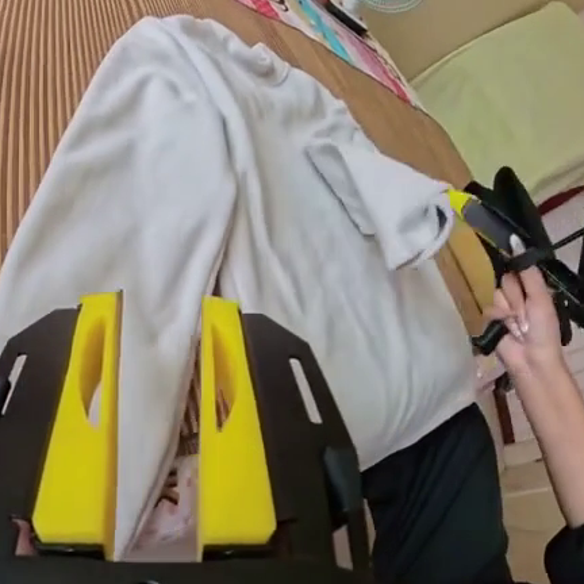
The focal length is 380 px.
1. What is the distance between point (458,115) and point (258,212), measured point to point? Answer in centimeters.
282.3
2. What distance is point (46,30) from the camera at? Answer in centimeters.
37.2
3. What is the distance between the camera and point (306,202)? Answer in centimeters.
54.7
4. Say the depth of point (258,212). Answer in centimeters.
43.1
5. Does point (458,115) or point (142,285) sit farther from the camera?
point (458,115)
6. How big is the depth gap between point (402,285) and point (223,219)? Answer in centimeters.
27.0
